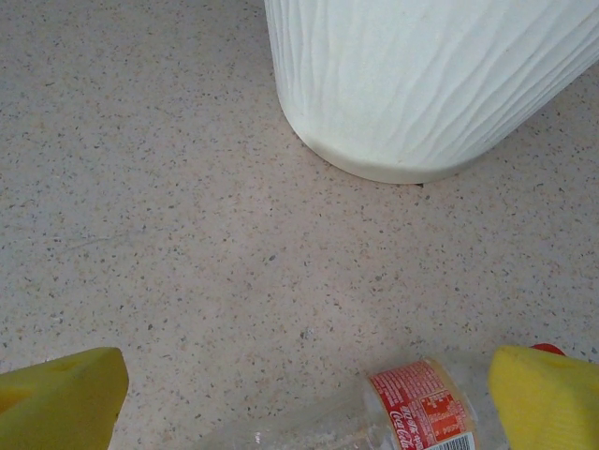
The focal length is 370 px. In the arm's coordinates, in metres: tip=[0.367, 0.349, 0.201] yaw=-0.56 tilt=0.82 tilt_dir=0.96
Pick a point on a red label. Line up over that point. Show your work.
Red label: pixel (418, 396)
Where the gripper would land: (292, 365)
Offset right in the image ~ 0.071 m
Offset up in the image ~ -0.018 m
Image right, in the arm's axes = (cos(yaw), sin(yaw)) = (cos(-0.56), sin(-0.56)) = (0.847, -0.531)
Image up, in the arm's axes = (-sin(yaw), cos(yaw)) = (0.531, 0.847)
Move = offset right * image right + offset up * image up = 0.071 * (0.847, -0.531) + (-0.018) * (0.531, 0.847) = (0.051, -0.053) m
Goal = tip + move = (0.367, 0.349) + (0.051, -0.053) = (0.418, 0.296) m
Length of the move = sqrt(0.051**2 + (-0.053)**2) = 0.074 m
Lined up already (within 0.02 m)? 0.074 >= 0.02, so no
